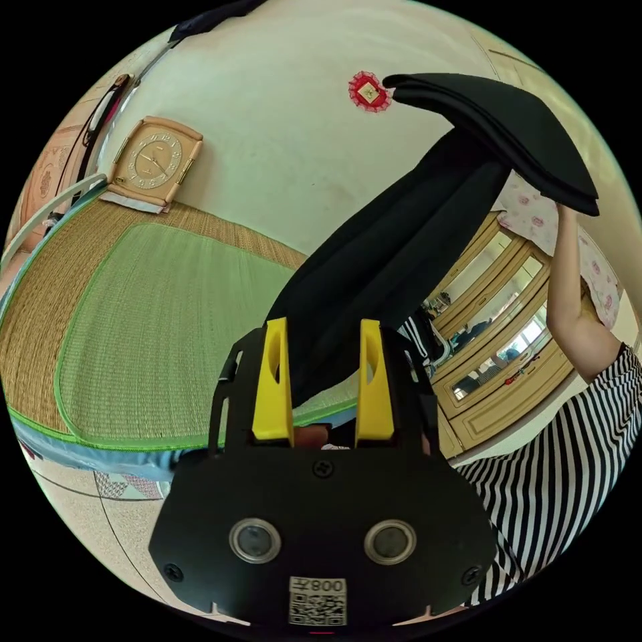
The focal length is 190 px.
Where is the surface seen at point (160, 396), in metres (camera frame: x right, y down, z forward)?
(-0.315, 0.137, 0.266)

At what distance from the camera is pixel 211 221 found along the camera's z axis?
783 millimetres

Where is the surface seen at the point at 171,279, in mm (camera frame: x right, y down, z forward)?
(-454, -141, 443)

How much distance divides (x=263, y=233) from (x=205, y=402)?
1.047 meters

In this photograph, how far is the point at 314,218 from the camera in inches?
43.98

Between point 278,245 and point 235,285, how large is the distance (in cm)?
62.3

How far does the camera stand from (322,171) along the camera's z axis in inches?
34.76

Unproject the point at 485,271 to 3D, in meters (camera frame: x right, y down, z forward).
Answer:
(1.598, -0.536, 1.390)

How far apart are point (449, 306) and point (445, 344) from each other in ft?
1.284

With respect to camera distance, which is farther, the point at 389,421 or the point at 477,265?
the point at 477,265

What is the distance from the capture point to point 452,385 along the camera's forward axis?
1529 mm

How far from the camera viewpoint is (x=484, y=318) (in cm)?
139.5

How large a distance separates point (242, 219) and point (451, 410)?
7.639ft

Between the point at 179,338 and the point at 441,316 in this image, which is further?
the point at 441,316

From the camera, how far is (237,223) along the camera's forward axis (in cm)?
93.3

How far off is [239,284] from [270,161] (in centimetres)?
71.7

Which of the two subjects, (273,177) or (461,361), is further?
(461,361)

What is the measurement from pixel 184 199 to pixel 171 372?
0.925 meters

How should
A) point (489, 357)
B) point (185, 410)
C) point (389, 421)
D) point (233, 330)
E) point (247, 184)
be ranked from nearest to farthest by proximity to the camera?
point (389, 421) → point (185, 410) → point (233, 330) → point (247, 184) → point (489, 357)

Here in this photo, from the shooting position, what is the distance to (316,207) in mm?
1061

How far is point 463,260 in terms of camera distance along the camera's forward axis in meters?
1.503

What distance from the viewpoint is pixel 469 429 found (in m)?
1.325

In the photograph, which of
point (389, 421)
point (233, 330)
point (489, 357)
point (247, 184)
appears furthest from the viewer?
point (489, 357)
